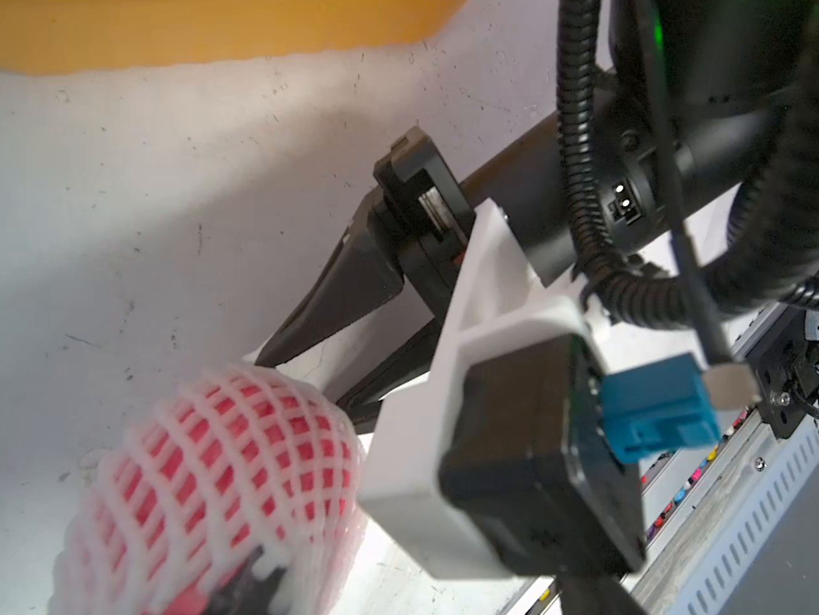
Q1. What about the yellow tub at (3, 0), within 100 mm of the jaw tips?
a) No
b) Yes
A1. a)

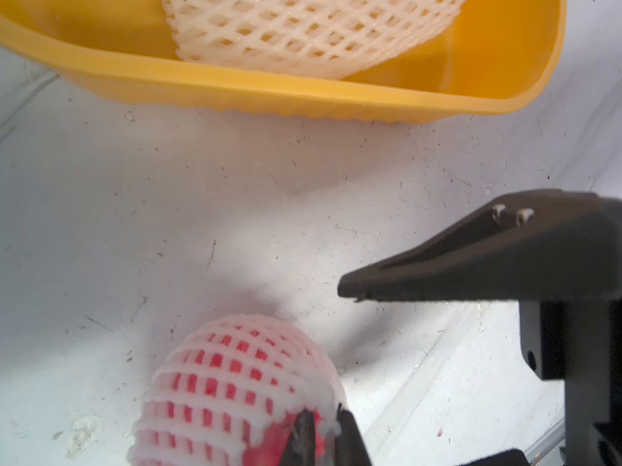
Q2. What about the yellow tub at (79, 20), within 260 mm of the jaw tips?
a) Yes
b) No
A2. a)

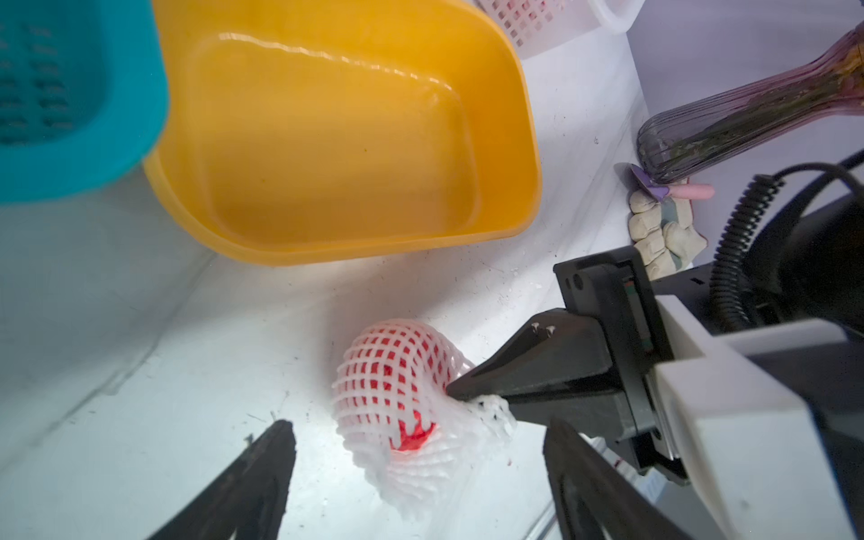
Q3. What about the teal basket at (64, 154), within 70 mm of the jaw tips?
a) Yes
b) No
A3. b)

